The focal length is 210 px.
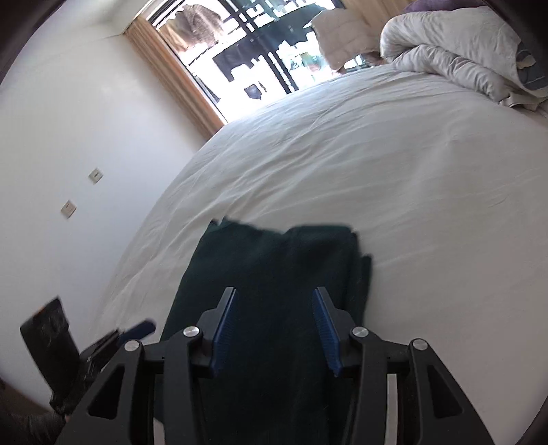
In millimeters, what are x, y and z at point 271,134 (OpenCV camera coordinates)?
(-6, -322, 591)

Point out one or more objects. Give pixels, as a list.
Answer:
- white wall (69, 136)

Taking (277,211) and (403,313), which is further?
(277,211)

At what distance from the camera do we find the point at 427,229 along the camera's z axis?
168 millimetres

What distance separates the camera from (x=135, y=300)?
1.203 ft

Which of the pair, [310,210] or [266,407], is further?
[310,210]

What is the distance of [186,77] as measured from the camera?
150.4 cm

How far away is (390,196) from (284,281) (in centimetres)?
16.0

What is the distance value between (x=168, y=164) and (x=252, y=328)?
5.991ft

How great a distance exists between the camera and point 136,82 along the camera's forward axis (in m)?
1.253

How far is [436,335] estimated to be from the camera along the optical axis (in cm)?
10.9

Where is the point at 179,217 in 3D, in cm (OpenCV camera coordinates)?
(-24.3, -5.5, 50.3)

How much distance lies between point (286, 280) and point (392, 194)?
162 millimetres

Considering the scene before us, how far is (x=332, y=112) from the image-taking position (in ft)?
1.609

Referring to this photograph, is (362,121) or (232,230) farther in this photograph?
(362,121)

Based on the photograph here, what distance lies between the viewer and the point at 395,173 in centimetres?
23.8

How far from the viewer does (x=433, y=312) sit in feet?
0.399

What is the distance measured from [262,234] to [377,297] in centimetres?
14.9
